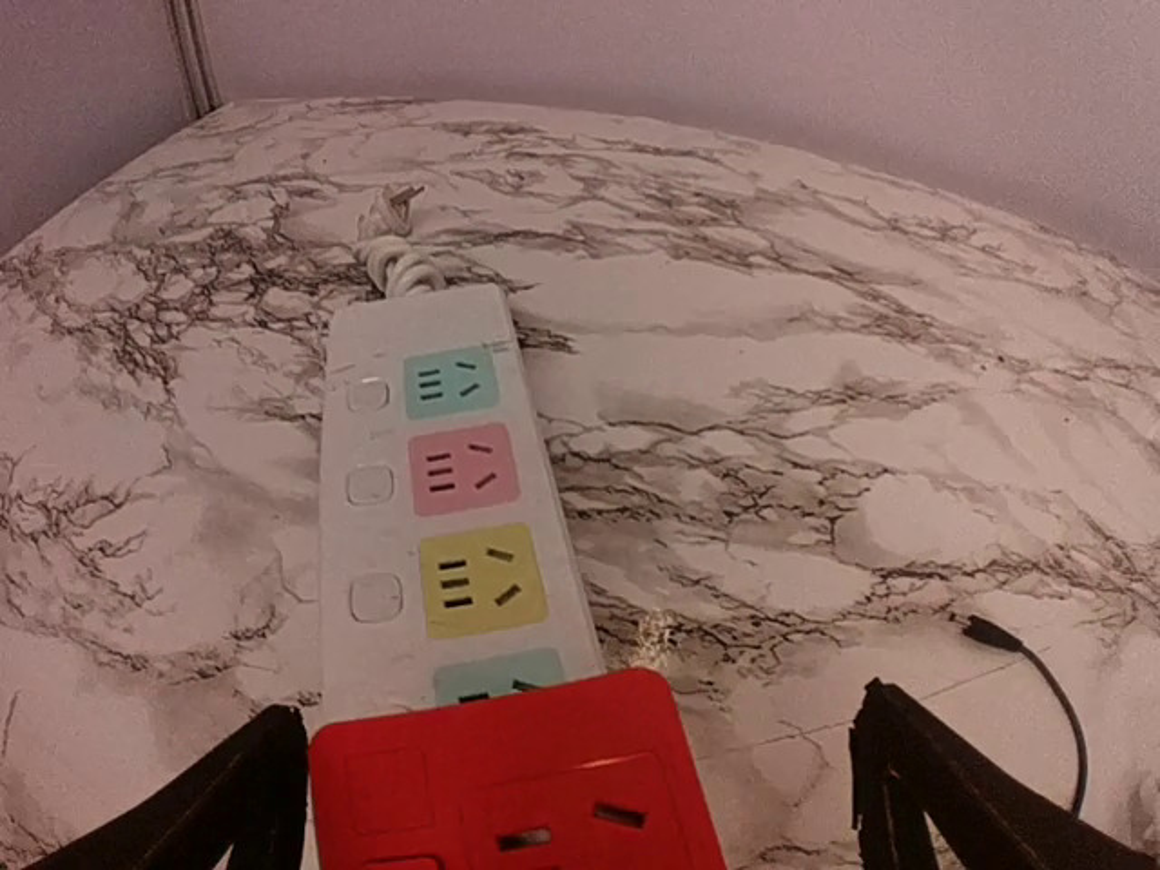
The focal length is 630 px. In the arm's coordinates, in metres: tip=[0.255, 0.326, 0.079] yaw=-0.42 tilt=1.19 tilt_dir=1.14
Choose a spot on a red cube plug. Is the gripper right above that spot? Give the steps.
Red cube plug: at (508, 789)
Where the gripper would land: (571, 747)
Gap right in the picture ≈ -0.010 m
Gap up in the picture ≈ -0.008 m
Picture right, in the arm's axes = (cos(yaw), sin(yaw)) = (cos(-0.42), sin(-0.42)) = (0.913, -0.408)
Picture up, in the arm's axes = (-sin(yaw), cos(yaw)) = (0.408, 0.913)
Move = gap right × picture right + gap up × picture up = -0.010 × (0.913, -0.408) + (-0.008) × (0.408, 0.913) = (-0.012, -0.003) m
Target = tip + move = (0.255, 0.326) + (-0.012, -0.003) = (0.243, 0.323) m
Distance to move = √((-0.012)² + (-0.003)²) = 0.012 m
Lined up (within 0.02 m)? 0.012 < 0.02, so yes
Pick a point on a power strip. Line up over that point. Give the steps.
Power strip: at (444, 526)
Where the gripper would land: (571, 747)
Gap right in the picture ≈ -0.037 m
Gap up in the picture ≈ 0.080 m
Picture right, in the arm's axes = (cos(yaw), sin(yaw)) = (cos(-0.42), sin(-0.42)) = (0.913, -0.408)
Picture up, in the arm's axes = (-sin(yaw), cos(yaw)) = (0.408, 0.913)
Move = gap right × picture right + gap up × picture up = -0.037 × (0.913, -0.408) + 0.080 × (0.408, 0.913) = (-0.001, 0.088) m
Target = tip + move = (0.255, 0.326) + (-0.001, 0.088) = (0.254, 0.414) m
Distance to move = √((-0.001)² + 0.088²) = 0.088 m
Lined up before moving (within 0.02 m)? 0.088 ≥ 0.02, so no
